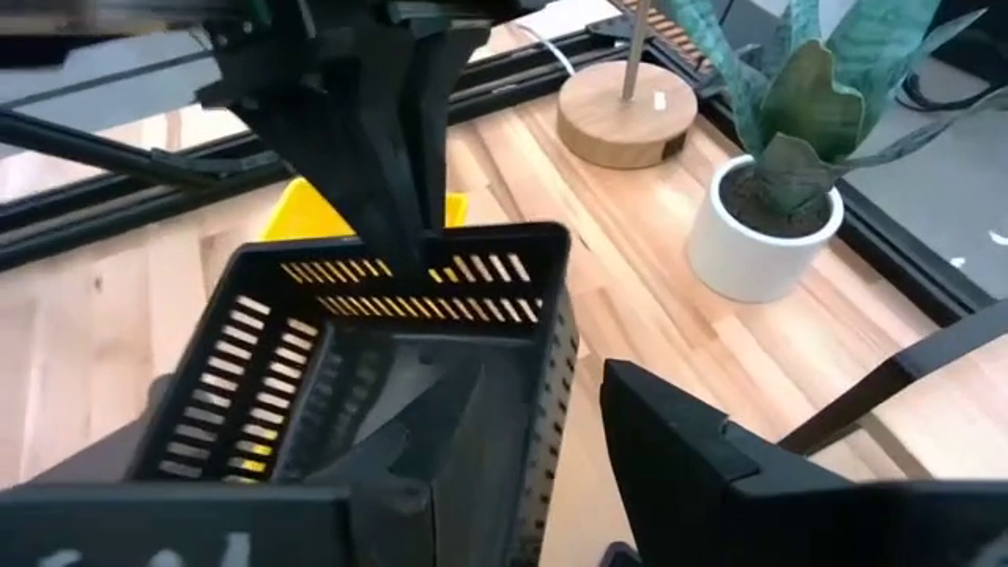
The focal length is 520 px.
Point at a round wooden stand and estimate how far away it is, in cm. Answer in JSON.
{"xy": [632, 117], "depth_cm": 52.1}
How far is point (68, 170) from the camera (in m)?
0.560
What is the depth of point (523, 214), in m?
0.490
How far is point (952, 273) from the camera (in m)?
0.396
